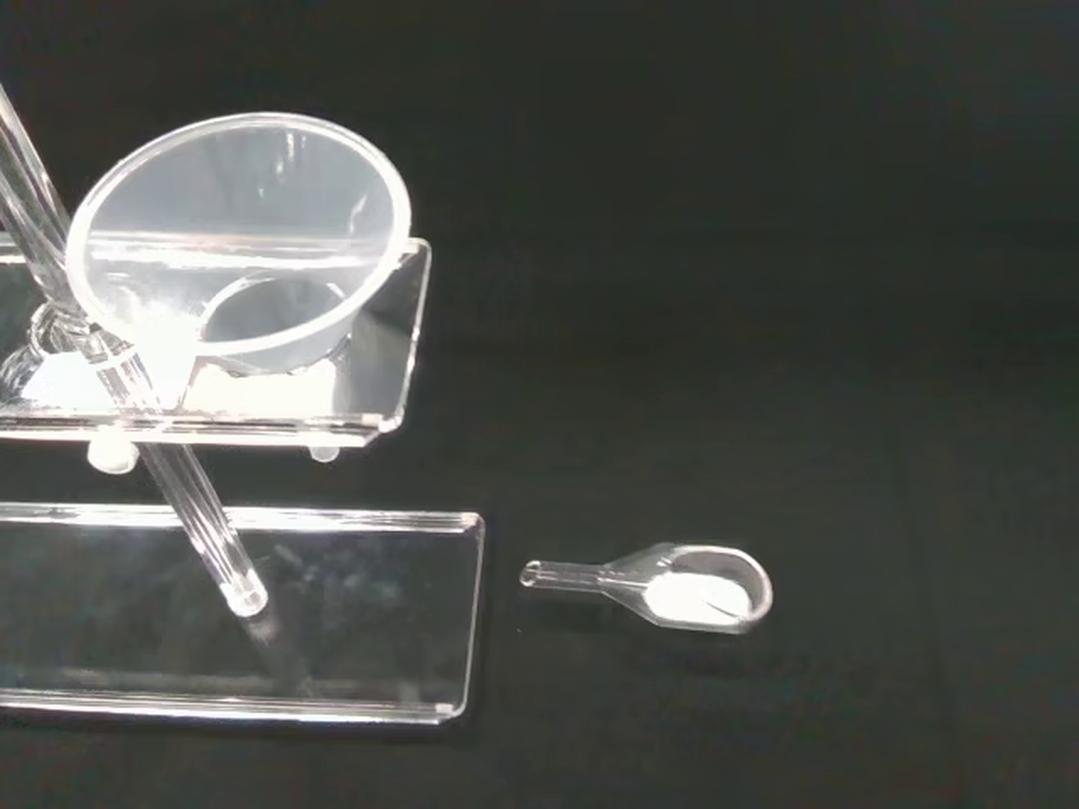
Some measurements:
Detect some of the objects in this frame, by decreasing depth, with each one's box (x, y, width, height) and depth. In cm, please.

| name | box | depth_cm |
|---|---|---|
| clear acrylic stand | [0, 106, 484, 619] | 44.8 |
| clear glass scoop | [519, 543, 255, 91] | 44.1 |
| clear plastic cup | [66, 113, 345, 261] | 31.1 |
| clear glass tube | [0, 88, 268, 529] | 28.0 |

